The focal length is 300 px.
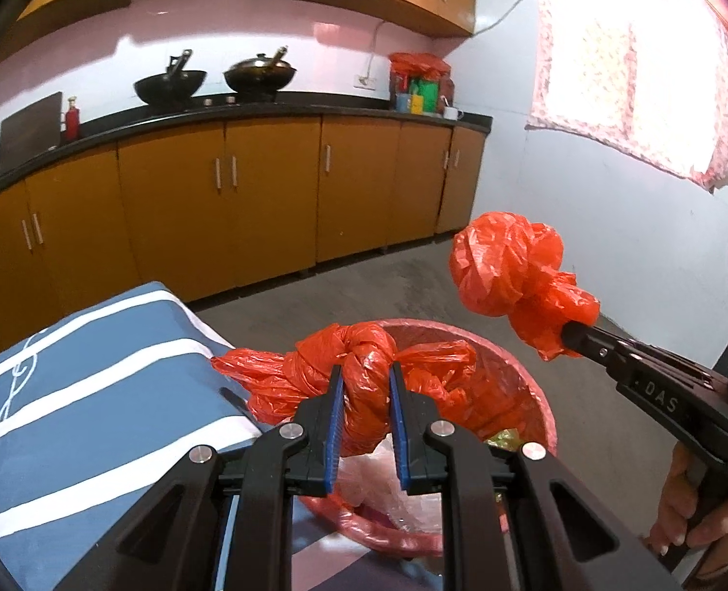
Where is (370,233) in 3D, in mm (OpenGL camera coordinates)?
(29, 300, -1439)

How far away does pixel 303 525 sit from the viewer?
0.160 m

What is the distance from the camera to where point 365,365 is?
11.2cm

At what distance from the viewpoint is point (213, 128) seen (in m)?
0.778

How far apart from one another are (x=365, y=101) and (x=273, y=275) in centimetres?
123.8

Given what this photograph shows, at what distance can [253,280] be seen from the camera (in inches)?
46.38

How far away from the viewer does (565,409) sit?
0.801 m

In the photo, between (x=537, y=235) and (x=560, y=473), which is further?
(x=537, y=235)

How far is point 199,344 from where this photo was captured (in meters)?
0.314

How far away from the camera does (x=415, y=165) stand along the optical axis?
1377 millimetres

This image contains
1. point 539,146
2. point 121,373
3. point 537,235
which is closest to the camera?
point 537,235

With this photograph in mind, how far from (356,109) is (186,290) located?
973mm

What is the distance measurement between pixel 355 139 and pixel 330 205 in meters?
0.303

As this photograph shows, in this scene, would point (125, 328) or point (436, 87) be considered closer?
point (125, 328)

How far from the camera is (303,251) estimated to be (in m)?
1.265

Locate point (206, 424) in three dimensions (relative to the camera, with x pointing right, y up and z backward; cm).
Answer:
(-13.6, -11.1, -21.6)

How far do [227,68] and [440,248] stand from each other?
1.577m

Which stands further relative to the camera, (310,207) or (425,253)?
(425,253)

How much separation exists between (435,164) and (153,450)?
63.51 inches

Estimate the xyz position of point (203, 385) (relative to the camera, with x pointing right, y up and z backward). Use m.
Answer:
(-0.157, -0.087, -0.254)

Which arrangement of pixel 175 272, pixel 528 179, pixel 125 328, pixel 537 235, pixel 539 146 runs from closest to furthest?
pixel 537 235 → pixel 125 328 → pixel 175 272 → pixel 539 146 → pixel 528 179

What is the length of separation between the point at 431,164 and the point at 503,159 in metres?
0.532

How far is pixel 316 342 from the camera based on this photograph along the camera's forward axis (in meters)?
0.134
